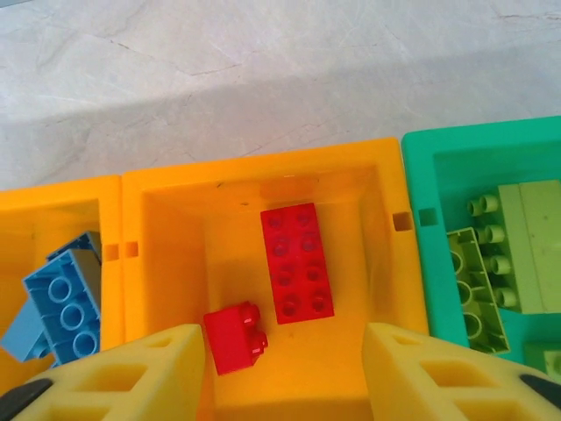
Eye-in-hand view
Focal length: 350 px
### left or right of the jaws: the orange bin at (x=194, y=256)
left

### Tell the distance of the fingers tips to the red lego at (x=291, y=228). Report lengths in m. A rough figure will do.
0.10

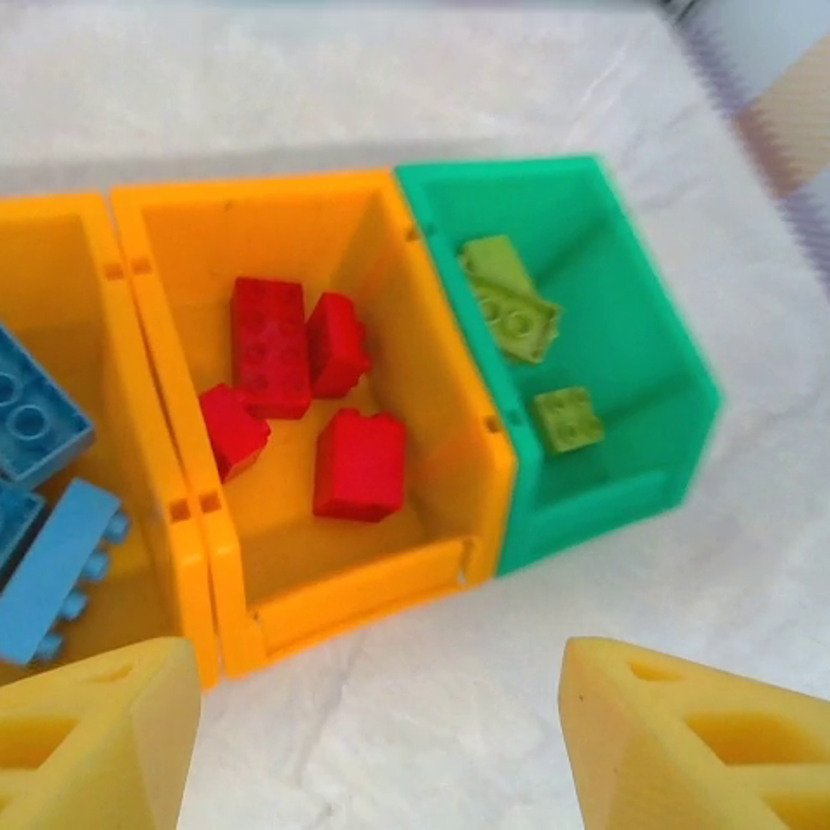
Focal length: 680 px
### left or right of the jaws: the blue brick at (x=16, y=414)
left

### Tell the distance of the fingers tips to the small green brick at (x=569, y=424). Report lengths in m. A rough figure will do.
0.27

